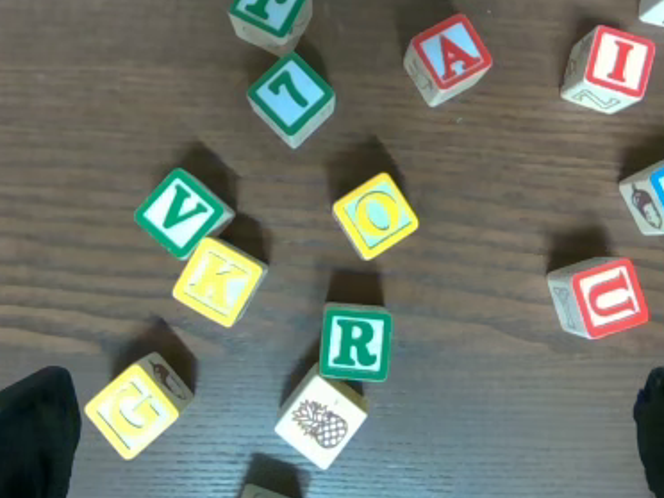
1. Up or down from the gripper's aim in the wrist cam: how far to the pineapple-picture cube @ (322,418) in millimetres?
Down 123 mm
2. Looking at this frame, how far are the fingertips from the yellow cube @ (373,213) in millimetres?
167 mm
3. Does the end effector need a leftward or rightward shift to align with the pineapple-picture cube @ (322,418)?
Left
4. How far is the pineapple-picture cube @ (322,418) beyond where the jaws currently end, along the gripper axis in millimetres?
111 mm
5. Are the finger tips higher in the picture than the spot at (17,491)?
Yes
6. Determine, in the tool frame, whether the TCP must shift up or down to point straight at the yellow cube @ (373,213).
Down
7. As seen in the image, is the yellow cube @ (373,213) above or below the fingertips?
Above
